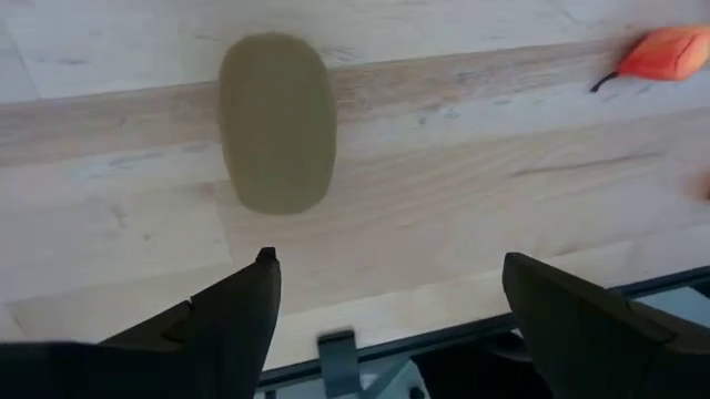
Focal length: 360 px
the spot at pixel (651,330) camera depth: 6.1 cm.
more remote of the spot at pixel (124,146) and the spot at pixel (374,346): The spot at pixel (374,346).
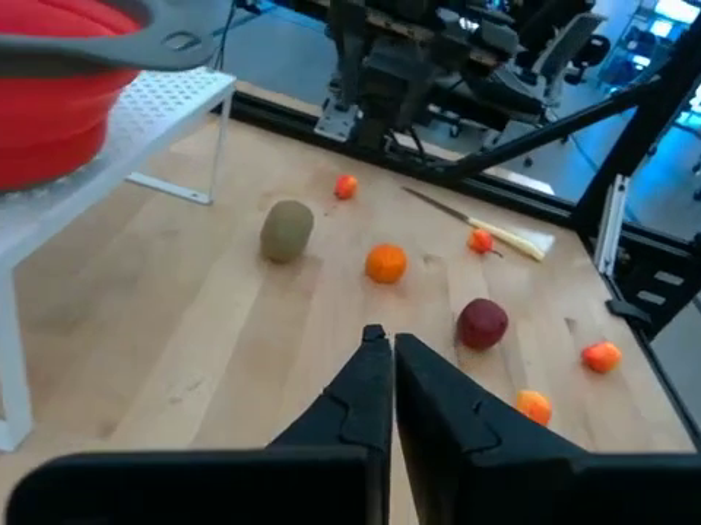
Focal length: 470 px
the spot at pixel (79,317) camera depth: 34.3 cm.
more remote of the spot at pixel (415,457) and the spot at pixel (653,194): The spot at pixel (653,194).
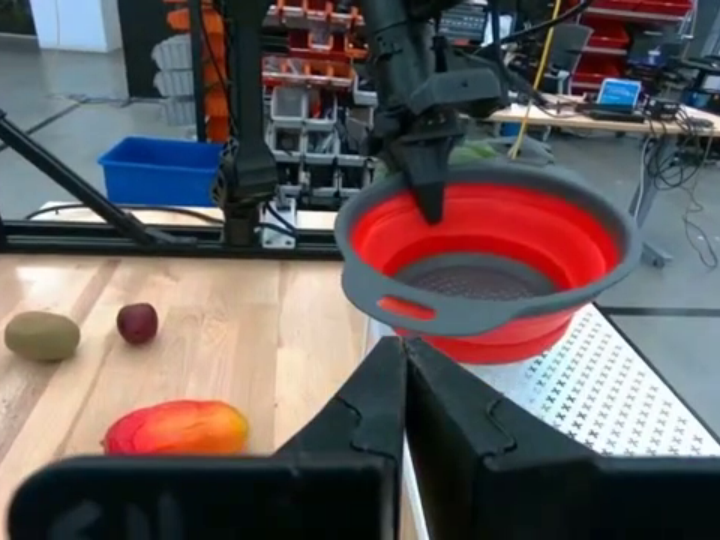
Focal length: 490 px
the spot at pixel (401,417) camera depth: 6.8 cm.
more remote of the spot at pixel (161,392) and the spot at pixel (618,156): The spot at pixel (618,156).
